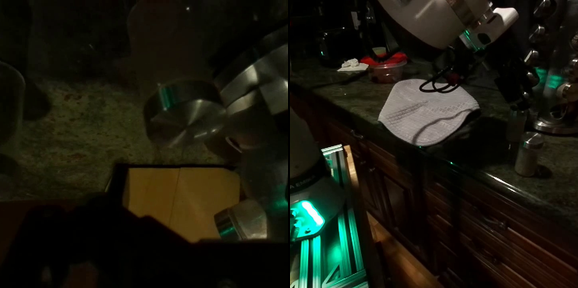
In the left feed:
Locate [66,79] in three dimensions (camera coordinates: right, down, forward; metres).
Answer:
(-0.061, -0.050, 0.234)

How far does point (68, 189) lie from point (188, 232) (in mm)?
165

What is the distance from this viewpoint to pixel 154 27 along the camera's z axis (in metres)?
0.207

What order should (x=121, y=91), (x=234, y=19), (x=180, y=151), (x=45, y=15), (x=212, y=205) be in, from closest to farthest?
(x=45, y=15) → (x=234, y=19) → (x=121, y=91) → (x=180, y=151) → (x=212, y=205)

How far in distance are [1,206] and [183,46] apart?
32.0 centimetres

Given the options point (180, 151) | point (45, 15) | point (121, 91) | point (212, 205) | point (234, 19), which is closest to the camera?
point (45, 15)

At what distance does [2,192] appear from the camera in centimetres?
18.4

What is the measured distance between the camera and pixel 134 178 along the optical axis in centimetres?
35.9

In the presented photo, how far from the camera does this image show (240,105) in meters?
0.245

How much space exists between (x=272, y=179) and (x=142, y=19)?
143mm

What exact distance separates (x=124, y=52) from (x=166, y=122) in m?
0.093

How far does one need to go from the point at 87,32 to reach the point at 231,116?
13.4 cm

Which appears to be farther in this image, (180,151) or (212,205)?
(212,205)

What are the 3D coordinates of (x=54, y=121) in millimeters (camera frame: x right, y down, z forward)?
(-82, -21, 273)

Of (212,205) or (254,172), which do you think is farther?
(212,205)

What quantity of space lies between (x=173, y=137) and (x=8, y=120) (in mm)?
107

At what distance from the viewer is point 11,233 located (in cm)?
38.7

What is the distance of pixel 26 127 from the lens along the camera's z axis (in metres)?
0.274

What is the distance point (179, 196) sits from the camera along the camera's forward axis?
377 millimetres

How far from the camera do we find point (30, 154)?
1.023ft

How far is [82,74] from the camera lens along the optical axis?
231 millimetres

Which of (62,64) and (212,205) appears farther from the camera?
(212,205)

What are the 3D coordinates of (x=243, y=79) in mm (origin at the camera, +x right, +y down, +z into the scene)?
(77, -50, 224)
